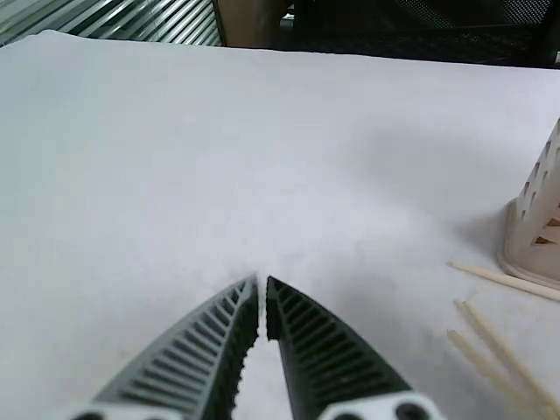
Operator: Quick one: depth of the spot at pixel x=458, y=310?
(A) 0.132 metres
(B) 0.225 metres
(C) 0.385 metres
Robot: (B)
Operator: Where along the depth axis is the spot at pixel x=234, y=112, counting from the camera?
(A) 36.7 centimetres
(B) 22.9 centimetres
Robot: (A)
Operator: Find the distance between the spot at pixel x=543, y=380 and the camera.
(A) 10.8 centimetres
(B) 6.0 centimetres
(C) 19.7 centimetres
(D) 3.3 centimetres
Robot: (C)
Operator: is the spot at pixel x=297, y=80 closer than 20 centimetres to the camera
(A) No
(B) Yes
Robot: (A)
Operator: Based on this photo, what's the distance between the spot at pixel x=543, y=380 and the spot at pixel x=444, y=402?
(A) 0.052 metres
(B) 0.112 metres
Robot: (A)
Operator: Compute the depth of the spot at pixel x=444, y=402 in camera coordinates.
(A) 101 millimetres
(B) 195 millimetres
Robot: (B)
